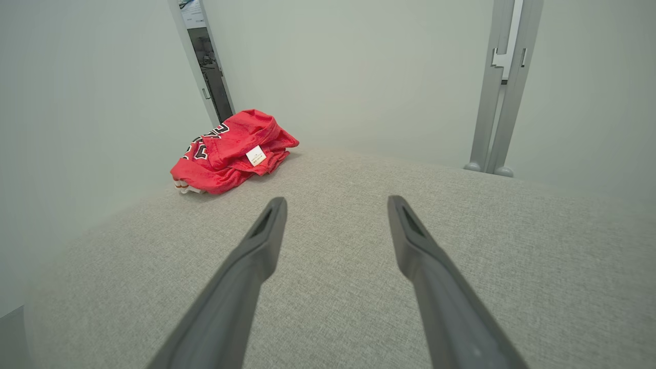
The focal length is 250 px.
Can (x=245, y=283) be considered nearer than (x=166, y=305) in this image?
Yes

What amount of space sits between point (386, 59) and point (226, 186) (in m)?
0.51

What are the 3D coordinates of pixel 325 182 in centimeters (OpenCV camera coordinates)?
(-0.3, -0.1, 37.5)

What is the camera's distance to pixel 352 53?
27.09 inches

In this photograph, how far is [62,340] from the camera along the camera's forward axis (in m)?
0.23

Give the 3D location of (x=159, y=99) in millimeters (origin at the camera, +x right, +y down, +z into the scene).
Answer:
(-507, -253, 751)

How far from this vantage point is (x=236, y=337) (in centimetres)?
6.1

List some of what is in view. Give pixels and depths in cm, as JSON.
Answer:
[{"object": "garment", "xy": [230, 151], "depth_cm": 43.2}]

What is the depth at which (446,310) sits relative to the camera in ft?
0.20

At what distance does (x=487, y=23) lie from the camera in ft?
1.62

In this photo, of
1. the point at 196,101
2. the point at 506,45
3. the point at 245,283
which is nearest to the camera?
the point at 245,283

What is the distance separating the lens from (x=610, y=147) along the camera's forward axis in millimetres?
462

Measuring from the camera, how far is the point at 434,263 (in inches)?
2.93

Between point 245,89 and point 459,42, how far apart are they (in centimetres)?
77.7

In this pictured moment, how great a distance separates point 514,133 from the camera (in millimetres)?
556

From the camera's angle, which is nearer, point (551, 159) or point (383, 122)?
point (551, 159)

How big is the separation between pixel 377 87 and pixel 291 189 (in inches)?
18.14

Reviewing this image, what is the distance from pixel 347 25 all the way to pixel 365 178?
499 millimetres
